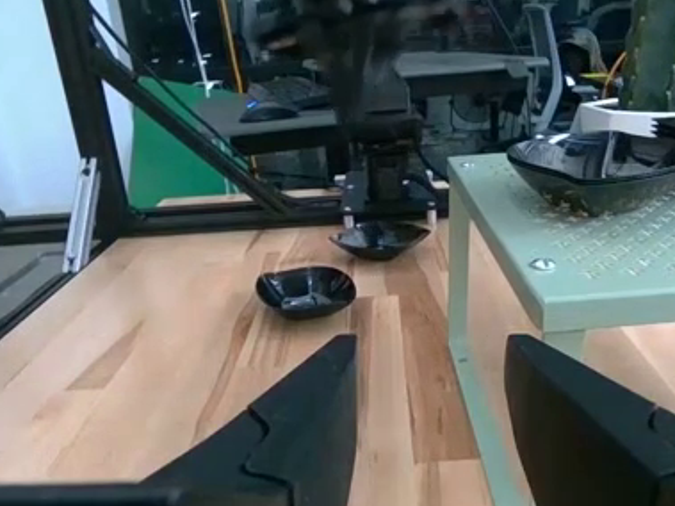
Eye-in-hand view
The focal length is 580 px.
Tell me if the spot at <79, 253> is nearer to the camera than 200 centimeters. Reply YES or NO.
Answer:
YES
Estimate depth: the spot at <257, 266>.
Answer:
approx. 64.3 centimeters
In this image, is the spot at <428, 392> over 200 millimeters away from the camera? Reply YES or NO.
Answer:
YES
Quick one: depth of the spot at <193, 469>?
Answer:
approx. 6.1 centimeters
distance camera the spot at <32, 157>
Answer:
approx. 305.0 centimeters
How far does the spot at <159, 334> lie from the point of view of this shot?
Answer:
approx. 51.6 centimeters
